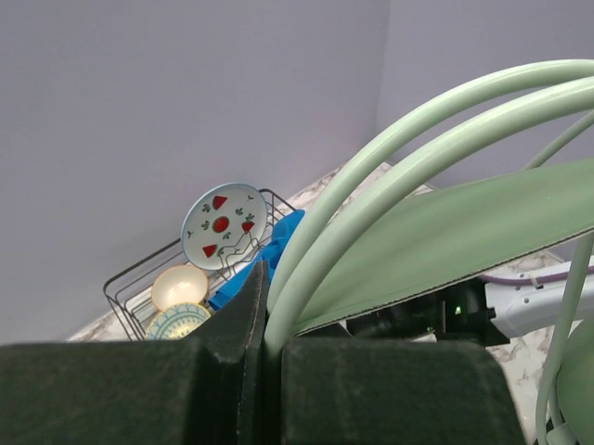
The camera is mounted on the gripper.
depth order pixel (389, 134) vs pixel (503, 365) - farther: Pixel (503, 365).
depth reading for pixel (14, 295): 62.3 centimeters.
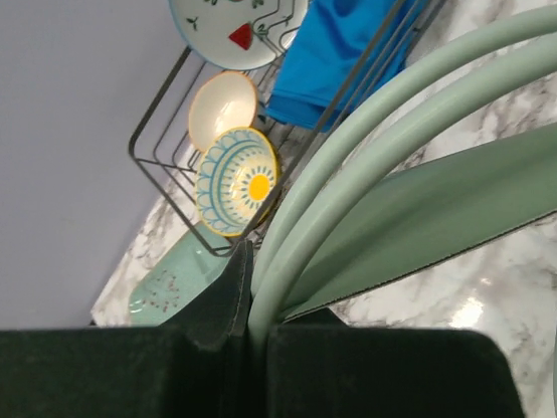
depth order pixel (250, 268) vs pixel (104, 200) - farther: Pixel (104, 200).
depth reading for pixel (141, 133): 55.6 centimeters.
